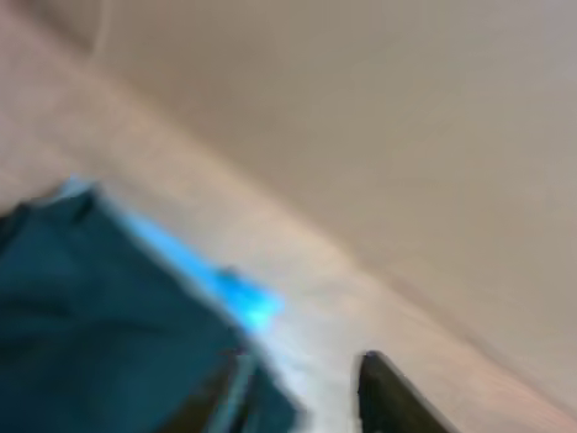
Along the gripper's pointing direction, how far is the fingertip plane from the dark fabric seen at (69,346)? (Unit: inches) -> Roughly 4.6 in
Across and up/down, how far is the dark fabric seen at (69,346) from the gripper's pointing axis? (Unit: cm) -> Left: 14.8 cm, down: 10.5 cm
